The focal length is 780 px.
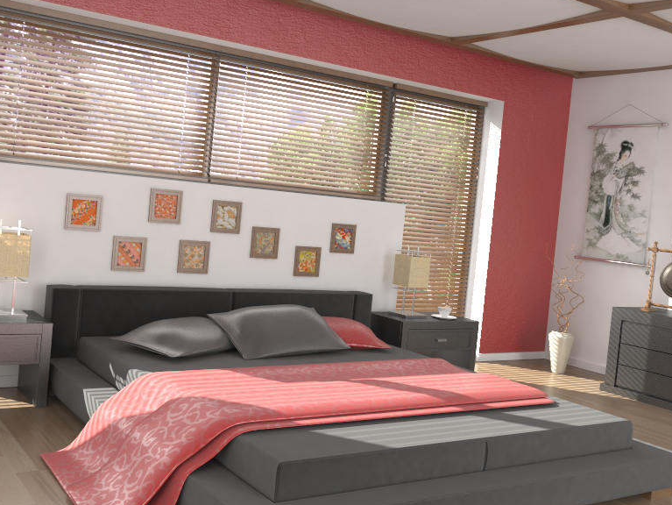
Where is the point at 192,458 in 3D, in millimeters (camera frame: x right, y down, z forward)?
(-494, 705, 2668)

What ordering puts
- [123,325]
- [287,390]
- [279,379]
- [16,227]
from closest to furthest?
[287,390] → [279,379] → [16,227] → [123,325]

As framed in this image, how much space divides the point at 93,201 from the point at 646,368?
3813 millimetres

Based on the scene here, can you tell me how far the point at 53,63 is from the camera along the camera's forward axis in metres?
4.44

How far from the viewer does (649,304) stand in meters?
5.60

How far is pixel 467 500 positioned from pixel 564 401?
1227 mm

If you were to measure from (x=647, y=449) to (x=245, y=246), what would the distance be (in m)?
2.56

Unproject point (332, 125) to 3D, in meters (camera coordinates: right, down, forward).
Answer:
(-0.03, -0.90, 5.52)

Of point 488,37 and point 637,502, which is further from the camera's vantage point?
point 488,37

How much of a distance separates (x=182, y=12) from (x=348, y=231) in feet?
5.93

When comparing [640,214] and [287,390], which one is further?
[640,214]

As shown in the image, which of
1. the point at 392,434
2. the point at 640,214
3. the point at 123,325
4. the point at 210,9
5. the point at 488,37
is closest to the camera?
the point at 392,434

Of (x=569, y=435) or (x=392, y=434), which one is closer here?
(x=392, y=434)

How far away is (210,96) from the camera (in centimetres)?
502

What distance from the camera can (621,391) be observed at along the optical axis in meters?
5.55

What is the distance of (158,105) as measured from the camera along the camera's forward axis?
4.78m

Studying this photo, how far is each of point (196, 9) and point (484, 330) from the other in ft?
11.2

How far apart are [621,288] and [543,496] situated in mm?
3655

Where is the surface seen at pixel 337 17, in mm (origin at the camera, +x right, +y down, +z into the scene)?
(11, -1595, 5255)

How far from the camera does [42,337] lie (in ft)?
12.5

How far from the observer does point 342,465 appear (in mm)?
2592

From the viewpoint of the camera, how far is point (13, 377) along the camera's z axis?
415cm

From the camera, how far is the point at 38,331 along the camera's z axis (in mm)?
3786
